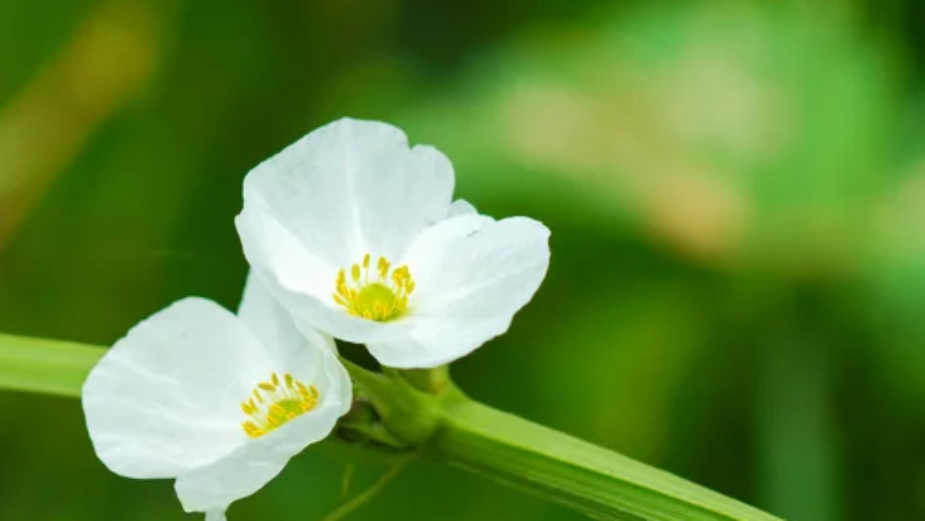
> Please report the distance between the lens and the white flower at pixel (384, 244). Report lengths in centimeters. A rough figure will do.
18 cm
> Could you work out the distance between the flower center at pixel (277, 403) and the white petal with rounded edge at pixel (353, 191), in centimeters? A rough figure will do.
2 cm
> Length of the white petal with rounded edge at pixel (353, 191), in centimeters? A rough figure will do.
2 cm
